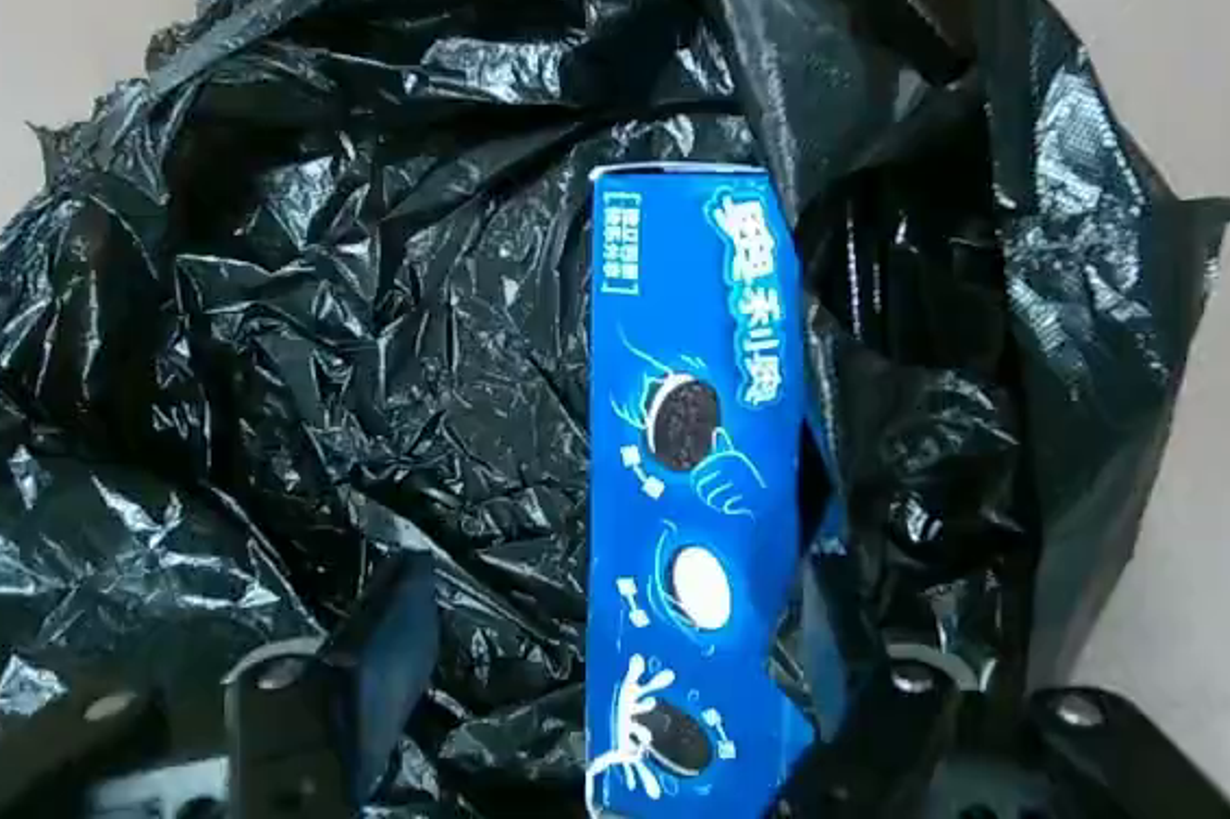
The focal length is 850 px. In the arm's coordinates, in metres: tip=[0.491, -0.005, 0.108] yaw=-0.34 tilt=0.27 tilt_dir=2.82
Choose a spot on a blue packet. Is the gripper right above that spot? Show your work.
Blue packet: pixel (695, 730)
Going straight down, the gripper lands at: (689, 495)
Error right in the image ≈ 0.001 m
Error up in the image ≈ -0.063 m
Image right, in the arm's axes = (cos(yaw), sin(yaw)) = (cos(-0.34), sin(-0.34)) = (0.943, -0.333)
Image up, in the arm's axes = (-sin(yaw), cos(yaw)) = (0.333, 0.943)
Move = error right × image right + error up × image up = 0.001 × (0.943, -0.333) + (-0.063) × (0.333, 0.943) = (-0.020, -0.060) m
New position = tip + move = (0.491, -0.005) + (-0.020, -0.060) = (0.471, -0.065) m
Length of the move = √((-0.020)² + (-0.060)²) = 0.063 m
Lined up (within 0.02 m)? 0.063 ≥ 0.02, so no
